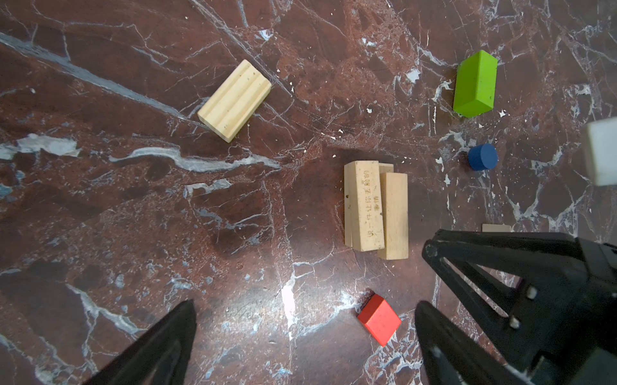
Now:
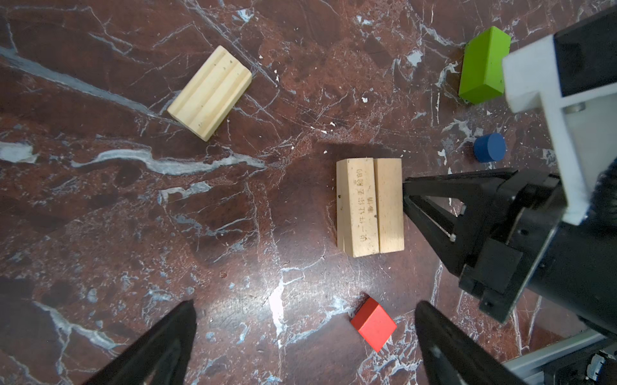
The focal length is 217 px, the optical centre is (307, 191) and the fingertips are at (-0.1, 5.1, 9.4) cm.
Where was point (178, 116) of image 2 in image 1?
[206, 118]
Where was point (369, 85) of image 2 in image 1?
[373, 97]
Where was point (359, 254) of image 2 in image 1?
[366, 249]
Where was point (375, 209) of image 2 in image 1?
[381, 208]
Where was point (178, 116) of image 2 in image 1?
[207, 119]
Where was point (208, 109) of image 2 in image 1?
[233, 114]
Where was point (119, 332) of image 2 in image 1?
[142, 318]
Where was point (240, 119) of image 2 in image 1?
[259, 124]
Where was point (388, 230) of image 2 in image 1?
[393, 228]
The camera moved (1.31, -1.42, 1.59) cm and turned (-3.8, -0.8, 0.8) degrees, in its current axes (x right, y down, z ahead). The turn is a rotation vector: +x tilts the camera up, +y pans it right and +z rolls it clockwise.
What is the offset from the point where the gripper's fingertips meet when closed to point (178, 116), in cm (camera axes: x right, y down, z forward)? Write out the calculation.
Same point in image 1: (206, 118)
Lens distortion: small
Without the rotation = (206, 118) rotated by (3.8, 0.8, -0.8) degrees = (206, 104)
Shift in x = 206 - 178 = 28 px
Pixels from centre = 206 - 307 = -101 px
Depth = (focal length * move right - pixels from centre * move ahead) / shift = (217 * 1.31 - (-101) * 1.59) / 28 = (284.27 - (-160.59)) / 28 = 444.86 / 28 = 15.9 cm
Right of the camera: about -9.5 cm
Down from the camera: about -5.2 cm
From the fingertips = (right, down, depth) - fingertips = (-9.5, -5.2, 15.9) - (-0.1, 5.1, 9.4) = (-9.4, -10.3, 6.5) cm
Between the fingers? no
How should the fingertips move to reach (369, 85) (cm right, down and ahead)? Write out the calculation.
Same point in image 1: (373, 97)
Lens distortion: small
Without the rotation = (373, 97) rotated by (3.8, 0.8, -0.8) degrees = (377, 78)
Shift in x = 377 - 369 = 8 px, too small to triangulate
Depth: about 21.4 cm
Right of the camera: about 6.2 cm
Down from the camera: about -9.9 cm
From the fingertips = (right, down, depth) - fingertips = (6.2, -9.9, 21.4) - (-0.1, 5.1, 9.4) = (6.3, -15.0, 12.0) cm
Between the fingers? no
